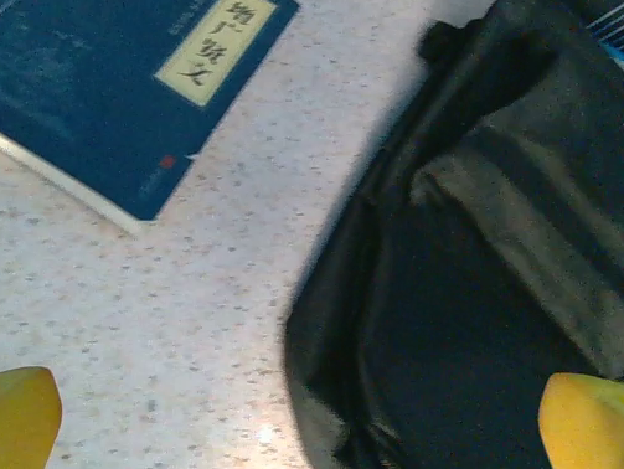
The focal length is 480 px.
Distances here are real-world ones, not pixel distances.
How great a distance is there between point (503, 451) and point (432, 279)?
103 mm

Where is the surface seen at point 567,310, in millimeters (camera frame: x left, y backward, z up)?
(-174, -336, -52)

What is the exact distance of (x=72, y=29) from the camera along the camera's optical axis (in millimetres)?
244

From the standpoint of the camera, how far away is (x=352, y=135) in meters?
0.344

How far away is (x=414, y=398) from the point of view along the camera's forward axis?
0.867 feet

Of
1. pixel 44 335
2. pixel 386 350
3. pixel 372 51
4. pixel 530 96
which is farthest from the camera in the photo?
pixel 372 51

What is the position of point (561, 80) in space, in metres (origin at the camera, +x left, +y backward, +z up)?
(-0.169, -0.330, 0.105)

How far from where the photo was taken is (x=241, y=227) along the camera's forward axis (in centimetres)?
28.2

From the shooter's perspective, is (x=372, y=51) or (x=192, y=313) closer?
(x=192, y=313)

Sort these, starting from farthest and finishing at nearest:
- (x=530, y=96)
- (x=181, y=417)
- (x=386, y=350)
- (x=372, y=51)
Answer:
(x=372, y=51) → (x=530, y=96) → (x=386, y=350) → (x=181, y=417)

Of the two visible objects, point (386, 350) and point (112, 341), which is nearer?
point (112, 341)

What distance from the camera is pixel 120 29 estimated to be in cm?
25.7

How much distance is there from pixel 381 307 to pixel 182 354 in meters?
0.111

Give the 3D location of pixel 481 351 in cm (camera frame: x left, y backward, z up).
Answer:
(-10.3, -30.0, -7.1)

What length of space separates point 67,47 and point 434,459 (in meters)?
0.284

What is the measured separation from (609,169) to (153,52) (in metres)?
0.315

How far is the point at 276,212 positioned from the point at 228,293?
5.9 cm

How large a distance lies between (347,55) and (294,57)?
0.049 meters

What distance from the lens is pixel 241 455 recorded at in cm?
25.0

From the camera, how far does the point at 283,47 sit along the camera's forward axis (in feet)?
1.085

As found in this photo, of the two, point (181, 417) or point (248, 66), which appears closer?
point (181, 417)

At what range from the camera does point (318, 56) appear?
0.345 m

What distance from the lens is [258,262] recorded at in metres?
0.282
